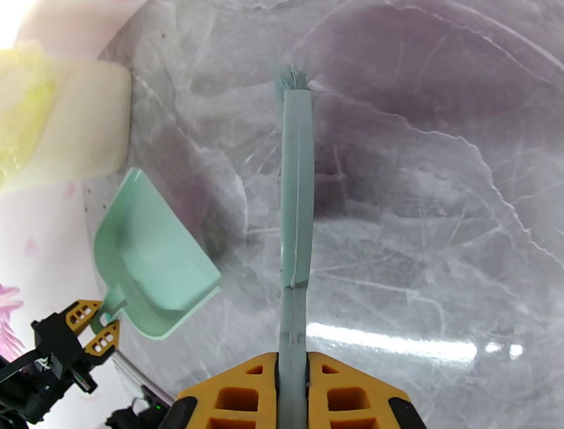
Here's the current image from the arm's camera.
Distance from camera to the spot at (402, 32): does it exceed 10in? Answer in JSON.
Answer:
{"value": false}
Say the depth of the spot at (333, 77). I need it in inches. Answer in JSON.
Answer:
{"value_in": 7.8}
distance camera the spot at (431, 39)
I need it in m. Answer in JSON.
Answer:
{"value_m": 0.152}
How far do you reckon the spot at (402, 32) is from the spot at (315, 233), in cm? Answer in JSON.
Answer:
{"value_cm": 16.2}
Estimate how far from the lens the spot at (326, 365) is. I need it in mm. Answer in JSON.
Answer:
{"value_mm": 80}
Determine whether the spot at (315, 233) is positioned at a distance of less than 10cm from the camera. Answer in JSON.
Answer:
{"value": false}
